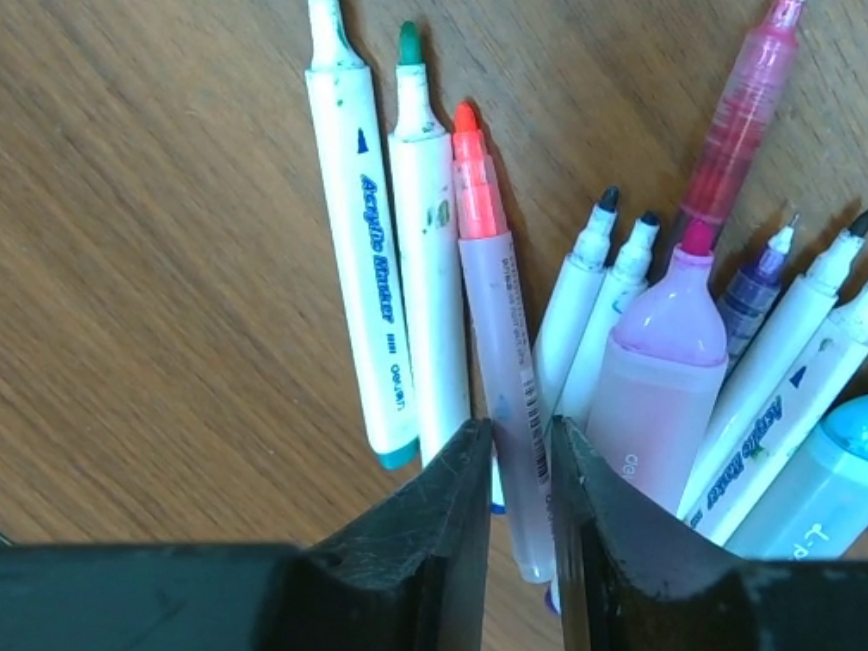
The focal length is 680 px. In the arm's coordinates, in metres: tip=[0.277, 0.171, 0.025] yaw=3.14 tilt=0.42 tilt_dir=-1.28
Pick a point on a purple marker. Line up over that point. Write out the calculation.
Purple marker: pixel (750, 295)
Where the gripper would land: (519, 426)
Gap right in the picture ≈ 0.046 m
Gap up in the picture ≈ 0.031 m
Picture right, in the arm's axes = (cos(yaw), sin(yaw)) = (cos(3.14), sin(3.14)) = (-1.000, 0.002)
Picture up, in the arm's axes = (-sin(yaw), cos(yaw)) = (-0.002, -1.000)
Move = gap right × picture right + gap up × picture up = 0.046 × (-1.000, 0.002) + 0.031 × (-0.002, -1.000) = (-0.046, -0.031) m
Goal = tip + move = (0.277, 0.171) + (-0.046, -0.031) = (0.231, 0.140) m
Length of the move = √((-0.046)² + (-0.031)²) = 0.055 m
Lined up before the move (within 0.02 m)? 0.055 ≥ 0.02, so no
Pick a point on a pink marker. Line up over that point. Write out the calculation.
Pink marker: pixel (662, 372)
Where the gripper would land: (519, 426)
Gap right in the picture ≈ 0.029 m
Gap up in the picture ≈ 0.021 m
Picture right, in the arm's axes = (cos(yaw), sin(yaw)) = (cos(3.14), sin(3.14)) = (-1.000, 0.002)
Picture up, in the arm's axes = (-sin(yaw), cos(yaw)) = (-0.002, -1.000)
Move = gap right × picture right + gap up × picture up = 0.029 × (-1.000, 0.002) + 0.021 × (-0.002, -1.000) = (-0.029, -0.021) m
Goal = tip + move = (0.277, 0.171) + (-0.029, -0.021) = (0.248, 0.150) m
Length of the move = √((-0.029)² + (-0.021)²) = 0.036 m
Lined up before the move (within 0.02 m)? 0.036 ≥ 0.02, so no
